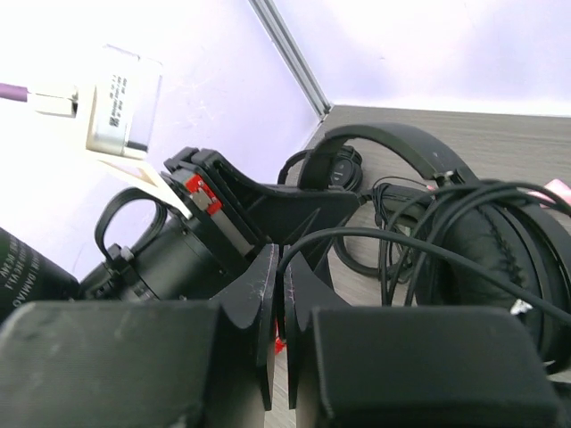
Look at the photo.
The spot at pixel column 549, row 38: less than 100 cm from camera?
Yes

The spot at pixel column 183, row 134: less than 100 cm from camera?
Yes

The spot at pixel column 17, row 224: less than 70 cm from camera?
Yes

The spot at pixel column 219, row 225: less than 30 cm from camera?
Yes

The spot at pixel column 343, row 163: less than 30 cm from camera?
No

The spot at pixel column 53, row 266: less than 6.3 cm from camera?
No

